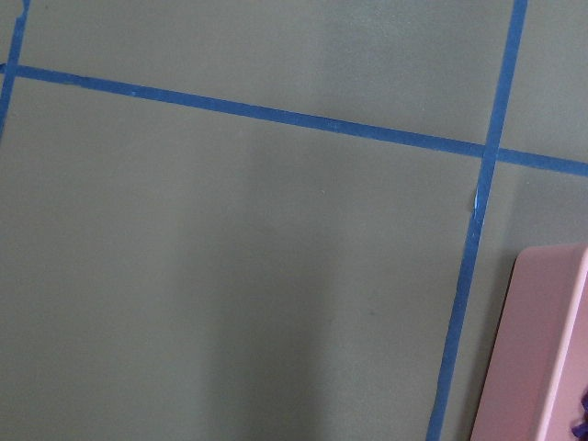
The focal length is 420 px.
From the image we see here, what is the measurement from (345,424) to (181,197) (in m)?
0.220

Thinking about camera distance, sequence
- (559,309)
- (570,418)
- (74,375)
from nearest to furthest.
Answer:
(559,309), (570,418), (74,375)

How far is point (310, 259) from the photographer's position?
1.092 ft

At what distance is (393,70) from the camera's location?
0.329 metres

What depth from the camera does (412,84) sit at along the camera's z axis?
32.8 cm

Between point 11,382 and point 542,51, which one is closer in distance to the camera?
point 542,51

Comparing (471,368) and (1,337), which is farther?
(1,337)

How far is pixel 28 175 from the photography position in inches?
14.03

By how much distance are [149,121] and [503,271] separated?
301 millimetres

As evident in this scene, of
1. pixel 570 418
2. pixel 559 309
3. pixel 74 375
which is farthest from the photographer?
pixel 74 375

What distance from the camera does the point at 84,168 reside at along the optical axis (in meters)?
0.352

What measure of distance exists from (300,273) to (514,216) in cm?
16.7

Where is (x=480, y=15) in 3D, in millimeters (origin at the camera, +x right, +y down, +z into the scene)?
(141, -156, 324)

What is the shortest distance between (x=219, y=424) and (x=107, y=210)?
19.4 centimetres

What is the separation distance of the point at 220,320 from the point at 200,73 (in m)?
0.199

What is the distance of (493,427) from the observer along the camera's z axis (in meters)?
0.280

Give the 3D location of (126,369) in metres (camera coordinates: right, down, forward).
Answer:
(-0.137, 0.122, 0.344)

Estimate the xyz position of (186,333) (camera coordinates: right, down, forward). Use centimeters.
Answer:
(-8.7, 9.2, 34.1)

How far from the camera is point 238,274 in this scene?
33.8 centimetres

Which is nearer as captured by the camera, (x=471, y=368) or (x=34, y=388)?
(x=471, y=368)

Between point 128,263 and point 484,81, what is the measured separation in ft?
1.031

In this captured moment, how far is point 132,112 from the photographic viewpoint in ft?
1.143

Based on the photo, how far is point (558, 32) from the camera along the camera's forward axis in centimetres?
31.8
